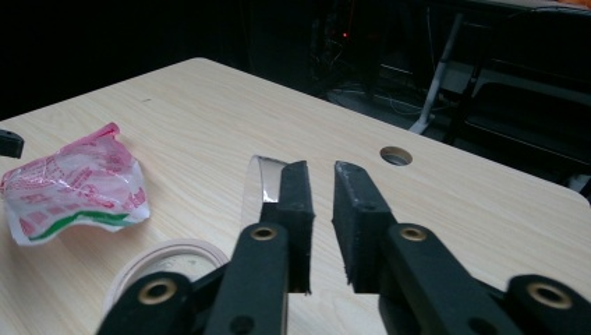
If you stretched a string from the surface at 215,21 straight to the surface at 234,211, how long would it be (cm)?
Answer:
146.0 cm
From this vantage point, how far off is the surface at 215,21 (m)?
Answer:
I'd estimate 1.541 m.
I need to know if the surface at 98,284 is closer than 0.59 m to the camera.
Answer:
Yes
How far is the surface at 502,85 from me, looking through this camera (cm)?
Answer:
The camera is 118.3 cm from the surface at 502,85.
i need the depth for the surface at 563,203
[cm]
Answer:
Around 40.1 cm.
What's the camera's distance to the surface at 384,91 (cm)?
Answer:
Somewhere near 207.8 cm.
